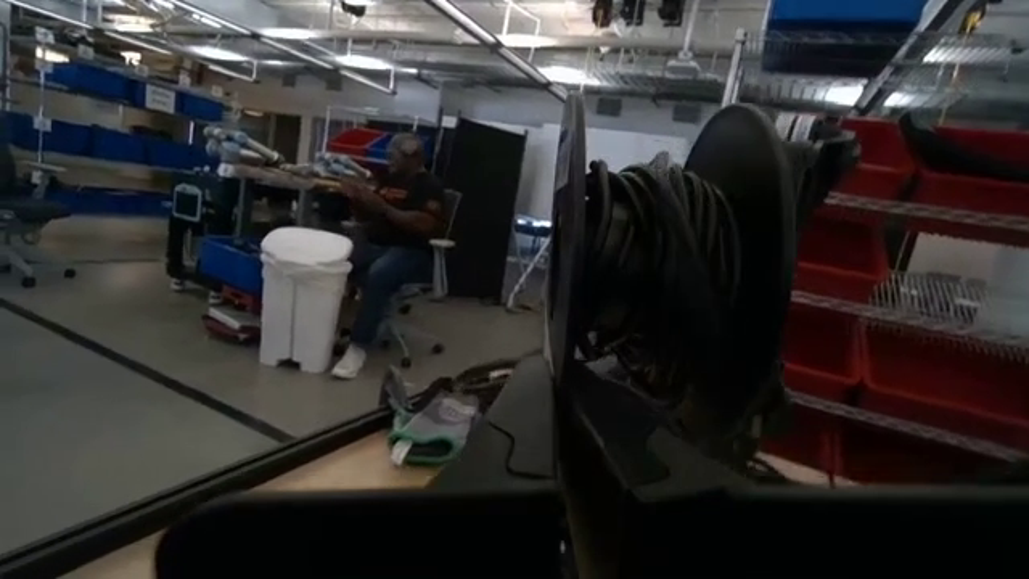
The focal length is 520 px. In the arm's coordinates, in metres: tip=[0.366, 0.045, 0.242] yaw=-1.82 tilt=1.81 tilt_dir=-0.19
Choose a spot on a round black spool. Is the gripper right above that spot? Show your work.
Round black spool: pixel (706, 256)
Going straight down, the gripper lands at: (565, 384)
Offset right in the picture ≈ 0.024 m
Offset up in the picture ≈ 0.006 m
Picture right, in the arm's axes = (cos(yaw), sin(yaw)) = (cos(-1.82), sin(-1.82)) = (-0.247, -0.969)
Picture up, in the arm's axes = (-sin(yaw), cos(yaw)) = (0.969, -0.247)
Move = offset right * picture right + offset up * picture up = 0.024 * (-0.247, -0.969) + 0.006 * (0.969, -0.247) = (0.000, -0.025) m
Goal = tip + move = (0.366, 0.045) + (0.000, -0.025) = (0.366, 0.020) m
Length of the move = sqrt(0.000^2 + (-0.025)^2) = 0.025 m
Lined up (within 0.02 m)? 0.025 >= 0.02, so no
